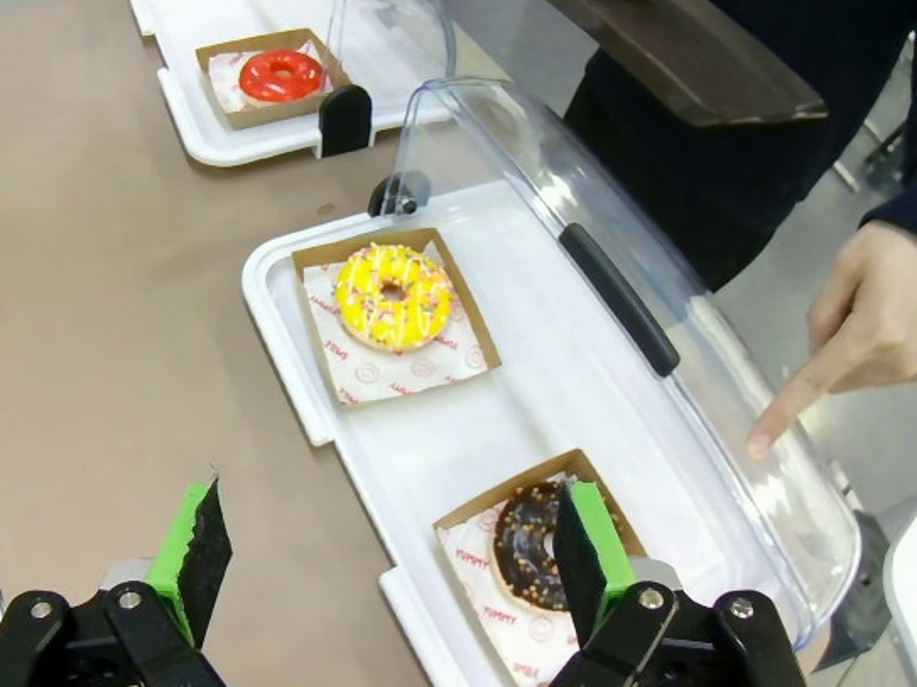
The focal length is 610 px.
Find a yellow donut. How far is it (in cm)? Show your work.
Pixel: (389, 323)
Endpoints: (340, 272), (444, 324)
Span in pixels = √((444 - 340)² + (324 - 272)²) = 116 px
Actual span ≈ 9.2 cm
Depth = focal length × actual span / span in pixels = 610 × 9.2 / 116 = 48.4 cm
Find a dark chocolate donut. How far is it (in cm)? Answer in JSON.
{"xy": [529, 517], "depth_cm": 38.6}
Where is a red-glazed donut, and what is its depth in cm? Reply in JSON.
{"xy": [277, 76], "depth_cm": 61.0}
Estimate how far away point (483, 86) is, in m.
0.411
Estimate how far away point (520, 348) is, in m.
0.496
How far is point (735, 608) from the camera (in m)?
0.082
